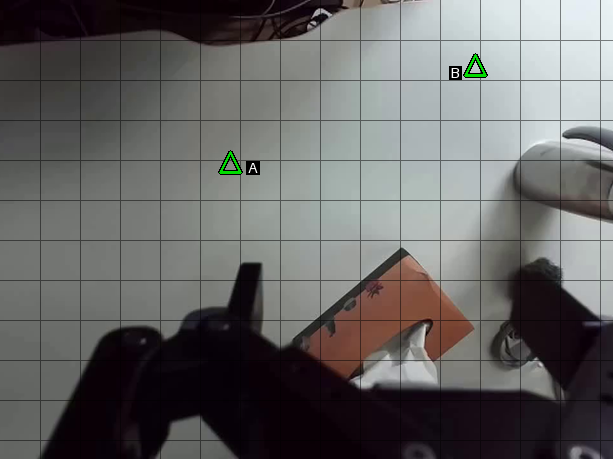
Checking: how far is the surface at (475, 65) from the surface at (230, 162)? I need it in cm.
38.9 cm
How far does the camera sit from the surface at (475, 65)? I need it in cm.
69.5 cm
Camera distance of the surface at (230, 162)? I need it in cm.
69.0 cm
